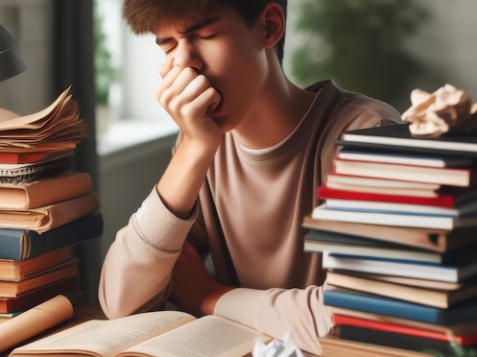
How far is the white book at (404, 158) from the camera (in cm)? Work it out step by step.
Endpoints: (337, 153), (470, 165)
Real span: about 15.9 cm
Span in the image = sqrt((470 - 337)^2 + (165 - 153)^2) = 134 px
Focal length: about 900 px
Distance = focal length * real span / span in the image = 900 * 15.9 / 134 = 106.8 cm
